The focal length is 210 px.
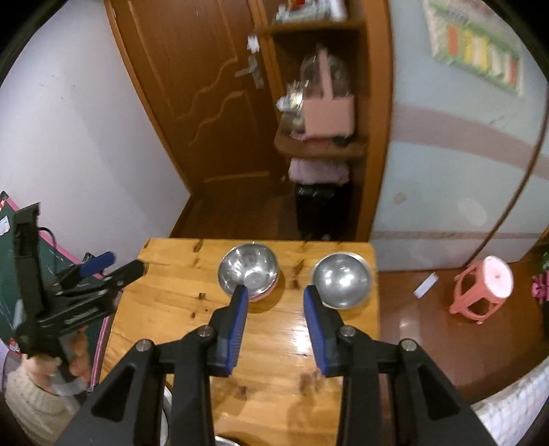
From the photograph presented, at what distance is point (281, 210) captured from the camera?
4.910ft

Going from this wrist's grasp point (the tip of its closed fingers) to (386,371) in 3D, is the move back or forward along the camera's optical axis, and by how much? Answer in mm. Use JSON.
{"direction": "back", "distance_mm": 66}

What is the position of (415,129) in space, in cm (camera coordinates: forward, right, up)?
(43.2, 39.0, 29.7)

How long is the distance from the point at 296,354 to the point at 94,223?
3.741 feet

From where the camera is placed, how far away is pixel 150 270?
1.725ft

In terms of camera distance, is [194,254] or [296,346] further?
[194,254]

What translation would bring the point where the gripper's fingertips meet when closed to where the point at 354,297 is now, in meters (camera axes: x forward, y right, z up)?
(0.209, 0.138, -0.070)

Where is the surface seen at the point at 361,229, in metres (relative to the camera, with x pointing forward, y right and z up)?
(0.784, 0.340, 0.029)

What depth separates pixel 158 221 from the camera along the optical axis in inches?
52.56

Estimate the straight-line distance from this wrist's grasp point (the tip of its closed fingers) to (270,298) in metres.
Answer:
0.304

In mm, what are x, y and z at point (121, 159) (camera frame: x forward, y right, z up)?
(949, -920, 466)

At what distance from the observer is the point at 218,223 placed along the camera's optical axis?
154.2 cm

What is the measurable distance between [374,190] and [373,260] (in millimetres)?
303

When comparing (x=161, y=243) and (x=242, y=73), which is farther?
(x=242, y=73)

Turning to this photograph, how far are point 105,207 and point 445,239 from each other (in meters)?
1.781

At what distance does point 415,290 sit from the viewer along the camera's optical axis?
0.963 meters

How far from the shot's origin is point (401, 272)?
1.043 metres

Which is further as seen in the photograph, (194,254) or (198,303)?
(194,254)

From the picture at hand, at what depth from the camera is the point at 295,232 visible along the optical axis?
135.9 centimetres

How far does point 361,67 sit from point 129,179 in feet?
4.286

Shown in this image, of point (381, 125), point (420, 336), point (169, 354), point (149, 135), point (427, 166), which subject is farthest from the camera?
point (149, 135)

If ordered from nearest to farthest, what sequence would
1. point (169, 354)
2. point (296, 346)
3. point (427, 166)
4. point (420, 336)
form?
point (169, 354), point (296, 346), point (427, 166), point (420, 336)

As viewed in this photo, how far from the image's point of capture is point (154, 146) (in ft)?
3.981

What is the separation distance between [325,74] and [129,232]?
129.3cm

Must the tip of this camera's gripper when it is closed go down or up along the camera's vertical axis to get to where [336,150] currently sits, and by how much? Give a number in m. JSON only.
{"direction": "up", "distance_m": 0.317}

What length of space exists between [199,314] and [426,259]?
1.113m

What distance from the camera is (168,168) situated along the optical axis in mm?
1398
